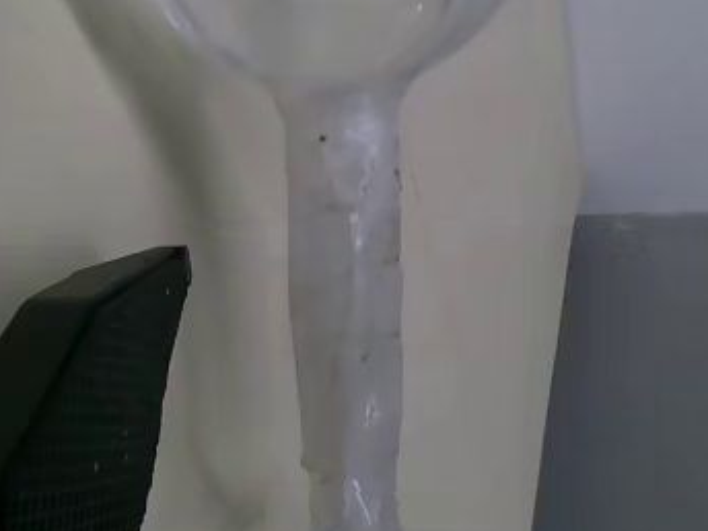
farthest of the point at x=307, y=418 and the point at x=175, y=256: the point at x=307, y=418
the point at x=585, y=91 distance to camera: 64.5 centimetres
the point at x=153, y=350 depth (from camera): 9.1 centimetres
